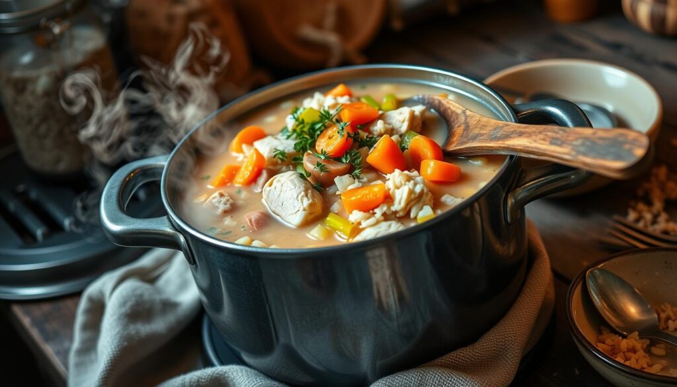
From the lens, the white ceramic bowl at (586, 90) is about 963 millimetres away.
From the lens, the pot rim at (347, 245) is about 635 millimetres away.
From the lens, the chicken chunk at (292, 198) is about 715 millimetres away.
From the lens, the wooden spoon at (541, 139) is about 648 millimetres away.
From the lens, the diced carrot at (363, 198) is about 704 millimetres away.
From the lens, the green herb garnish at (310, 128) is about 773 millimetres away.
